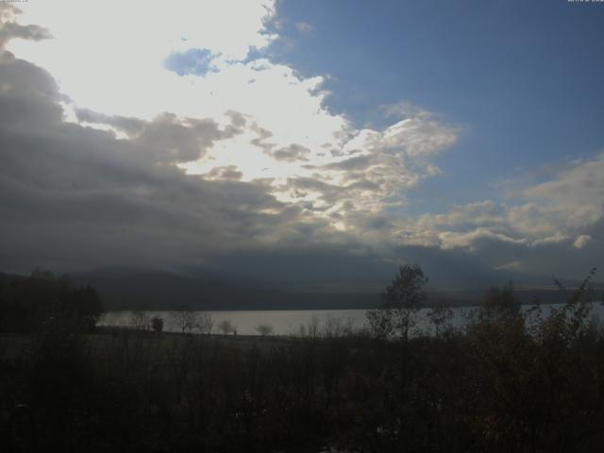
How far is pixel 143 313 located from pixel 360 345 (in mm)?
34166

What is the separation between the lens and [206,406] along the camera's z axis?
25172 mm

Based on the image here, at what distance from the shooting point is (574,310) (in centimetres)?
809

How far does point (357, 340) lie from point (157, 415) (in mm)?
20122

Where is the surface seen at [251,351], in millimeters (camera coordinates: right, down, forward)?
(-2672, 6617, 28906)

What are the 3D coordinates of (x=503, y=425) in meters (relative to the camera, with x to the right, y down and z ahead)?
(2.63, 2.60, 7.14)

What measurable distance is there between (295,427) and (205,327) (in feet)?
146

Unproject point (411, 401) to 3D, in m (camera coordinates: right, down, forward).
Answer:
(1.96, 3.15, 9.83)

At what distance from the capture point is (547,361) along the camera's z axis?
24.3ft

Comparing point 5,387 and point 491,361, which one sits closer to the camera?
point 491,361

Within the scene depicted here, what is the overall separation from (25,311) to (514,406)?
56.7m

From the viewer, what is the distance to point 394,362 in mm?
29609

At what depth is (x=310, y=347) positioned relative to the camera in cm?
3028

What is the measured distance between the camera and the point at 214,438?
22.6m

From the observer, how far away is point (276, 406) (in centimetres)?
2353

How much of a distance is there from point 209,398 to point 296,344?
7074 millimetres

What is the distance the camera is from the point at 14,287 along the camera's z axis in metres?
69.2

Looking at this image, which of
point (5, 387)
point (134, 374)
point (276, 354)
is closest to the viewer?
point (5, 387)

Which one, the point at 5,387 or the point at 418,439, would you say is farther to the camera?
the point at 5,387

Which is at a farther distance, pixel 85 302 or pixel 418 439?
pixel 85 302

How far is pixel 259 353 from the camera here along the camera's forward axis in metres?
28.0

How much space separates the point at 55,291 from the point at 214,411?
178 ft

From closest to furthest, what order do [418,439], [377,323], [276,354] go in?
[418,439]
[276,354]
[377,323]
